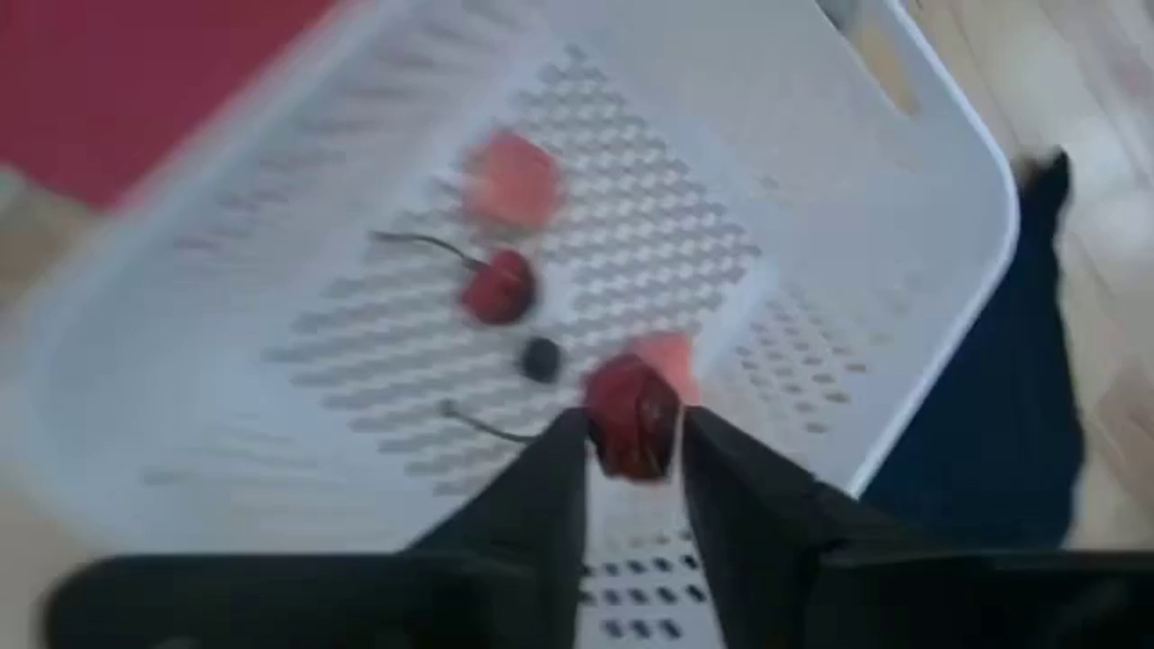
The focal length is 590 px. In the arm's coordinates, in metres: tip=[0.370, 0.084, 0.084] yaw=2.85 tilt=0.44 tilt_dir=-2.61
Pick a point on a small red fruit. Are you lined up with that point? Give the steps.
Small red fruit: pixel (630, 413)
Spot straight below the gripper: (635, 428)
Error right in the image ~ -0.003 m
Error up in the image ~ 0.003 m
Image right, in the arm's axes = (cos(yaw), sin(yaw)) = (cos(2.85), sin(2.85)) = (-0.958, 0.287)
Image up, in the arm's axes = (-sin(yaw), cos(yaw)) = (-0.287, -0.958)
Move = error right * image right + error up * image up = -0.003 * (-0.958, 0.287) + 0.003 * (-0.287, -0.958) = (0.002, -0.004) m
Goal = tip + move = (0.370, 0.084) + (0.002, -0.004) = (0.372, 0.080) m
Length of the move = sqrt(0.002**2 + (-0.004)**2) = 0.004 m
Lined up (within 0.02 m)? 0.004 < 0.02, so yes
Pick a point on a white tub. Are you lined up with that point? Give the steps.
White tub: pixel (938, 199)
Spot straight below the gripper: (635, 428)
Error right in the image ~ 0.119 m
Error up in the image ~ 0.056 m
Image right, in the arm's axes = (cos(yaw), sin(yaw)) = (cos(2.85), sin(2.85)) = (-0.958, 0.287)
Image up, in the arm's axes = (-sin(yaw), cos(yaw)) = (-0.287, -0.958)
Move = error right * image right + error up * image up = 0.119 * (-0.958, 0.287) + 0.056 * (-0.287, -0.958) = (-0.130, -0.019) m
Goal = tip + move = (0.370, 0.084) + (-0.130, -0.019) = (0.240, 0.065) m
Length of the move = sqrt((-0.130)**2 + (-0.019)**2) = 0.131 m
Lined up (within 0.02 m)? 0.131 >= 0.02, so no
